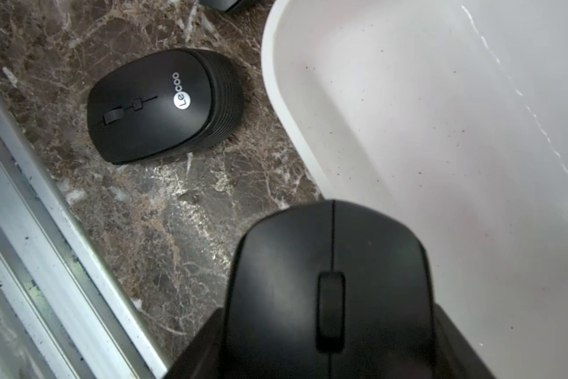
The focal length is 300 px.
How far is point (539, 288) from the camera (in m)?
0.20
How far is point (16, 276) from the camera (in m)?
0.19
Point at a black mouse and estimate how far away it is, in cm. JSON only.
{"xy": [165, 107], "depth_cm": 17.3}
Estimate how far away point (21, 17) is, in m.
0.20
